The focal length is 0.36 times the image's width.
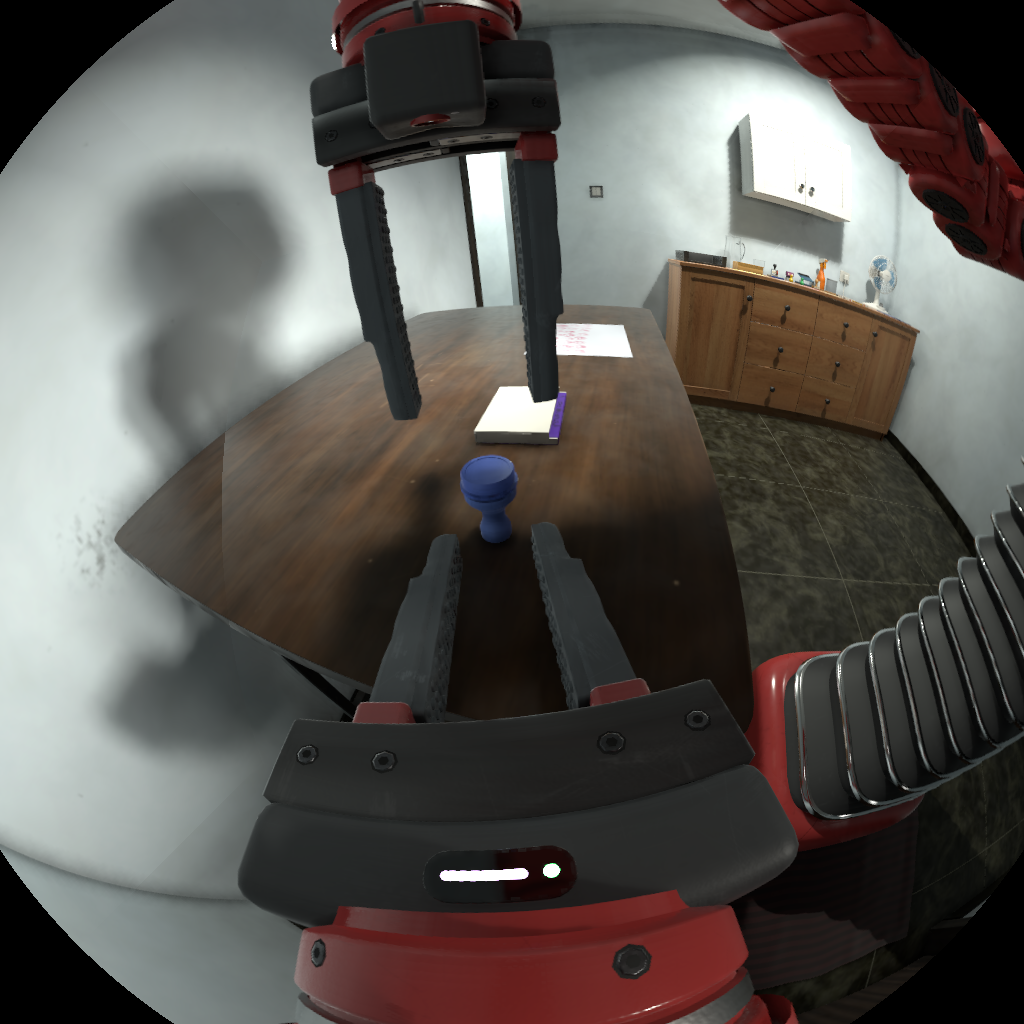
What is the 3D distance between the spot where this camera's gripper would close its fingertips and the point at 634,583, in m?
0.072

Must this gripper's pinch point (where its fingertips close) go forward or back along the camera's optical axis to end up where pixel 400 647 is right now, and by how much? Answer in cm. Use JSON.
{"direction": "back", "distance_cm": 7.5}

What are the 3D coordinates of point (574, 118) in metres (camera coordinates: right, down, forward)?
(0.389, -2.447, 1.333)

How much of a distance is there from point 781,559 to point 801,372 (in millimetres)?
1353

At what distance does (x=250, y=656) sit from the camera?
494 mm

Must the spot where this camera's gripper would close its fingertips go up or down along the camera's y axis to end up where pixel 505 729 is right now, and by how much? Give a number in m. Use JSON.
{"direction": "down", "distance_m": 0.021}

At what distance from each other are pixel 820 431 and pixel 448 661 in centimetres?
259.6

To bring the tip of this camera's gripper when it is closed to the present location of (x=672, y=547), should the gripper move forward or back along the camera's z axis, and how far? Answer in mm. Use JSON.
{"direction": "forward", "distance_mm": 24}

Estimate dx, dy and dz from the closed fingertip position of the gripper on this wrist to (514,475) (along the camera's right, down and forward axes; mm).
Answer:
(8, -33, 16)

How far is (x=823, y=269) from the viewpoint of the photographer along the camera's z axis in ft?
4.616

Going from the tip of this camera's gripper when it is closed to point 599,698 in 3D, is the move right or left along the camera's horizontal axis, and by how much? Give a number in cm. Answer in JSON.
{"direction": "right", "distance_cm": 2.5}

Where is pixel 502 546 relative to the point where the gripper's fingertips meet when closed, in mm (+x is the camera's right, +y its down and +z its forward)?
(2, 4, 37)

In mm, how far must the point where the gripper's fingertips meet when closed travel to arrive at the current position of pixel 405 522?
85

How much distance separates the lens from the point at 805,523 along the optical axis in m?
1.172

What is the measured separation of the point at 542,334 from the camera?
0.130 meters

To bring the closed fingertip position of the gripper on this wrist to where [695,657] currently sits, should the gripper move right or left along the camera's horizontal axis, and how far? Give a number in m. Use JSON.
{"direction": "right", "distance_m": 0.088}

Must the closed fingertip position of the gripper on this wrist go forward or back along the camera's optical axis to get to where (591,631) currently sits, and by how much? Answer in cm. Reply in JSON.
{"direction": "back", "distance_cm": 7.7}

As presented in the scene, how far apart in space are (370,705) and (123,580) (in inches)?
19.92

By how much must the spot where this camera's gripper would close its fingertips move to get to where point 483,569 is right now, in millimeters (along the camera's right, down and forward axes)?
(-8, 15, 26)

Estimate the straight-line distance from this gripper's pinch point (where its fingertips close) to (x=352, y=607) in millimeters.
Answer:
85
